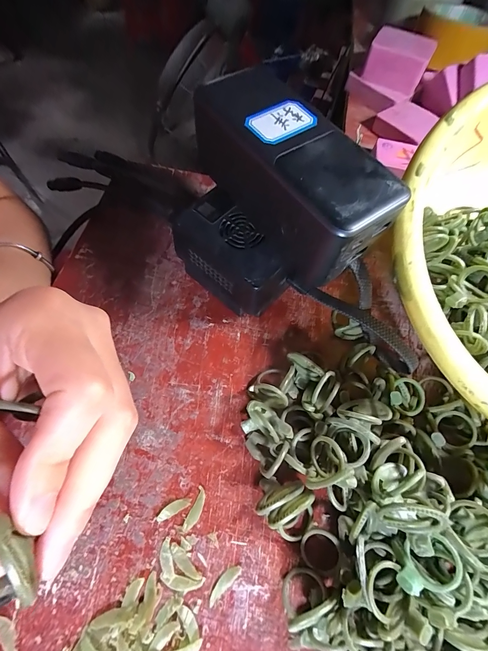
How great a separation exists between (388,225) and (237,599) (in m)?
0.212

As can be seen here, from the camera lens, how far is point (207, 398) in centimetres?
20.0

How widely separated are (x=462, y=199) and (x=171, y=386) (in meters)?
0.267

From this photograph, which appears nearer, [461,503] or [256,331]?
[461,503]

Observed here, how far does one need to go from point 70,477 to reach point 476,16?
639 mm

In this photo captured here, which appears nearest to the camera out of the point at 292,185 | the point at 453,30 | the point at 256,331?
the point at 292,185

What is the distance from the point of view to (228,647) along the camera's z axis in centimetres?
15.1

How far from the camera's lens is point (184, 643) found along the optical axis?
0.149 metres

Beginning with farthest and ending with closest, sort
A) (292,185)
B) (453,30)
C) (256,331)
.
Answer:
(453,30), (256,331), (292,185)

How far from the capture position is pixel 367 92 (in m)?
0.389

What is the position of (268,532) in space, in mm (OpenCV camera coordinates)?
(14, 117, 172)

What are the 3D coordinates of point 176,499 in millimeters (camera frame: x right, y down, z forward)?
(-39, 100, 175)

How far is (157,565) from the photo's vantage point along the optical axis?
0.532 ft

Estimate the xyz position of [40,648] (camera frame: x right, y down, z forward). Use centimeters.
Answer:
(-9.8, 15.6, 14.7)

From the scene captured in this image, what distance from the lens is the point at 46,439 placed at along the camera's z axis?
8.9cm

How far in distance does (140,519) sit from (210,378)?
3.46 inches

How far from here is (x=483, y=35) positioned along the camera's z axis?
35.8 cm

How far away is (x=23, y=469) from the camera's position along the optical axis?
0.286 feet

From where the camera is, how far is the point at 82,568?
0.160m

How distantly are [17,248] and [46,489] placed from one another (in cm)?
19.8

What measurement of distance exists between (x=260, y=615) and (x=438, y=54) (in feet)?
1.880

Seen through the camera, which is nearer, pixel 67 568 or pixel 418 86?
pixel 67 568
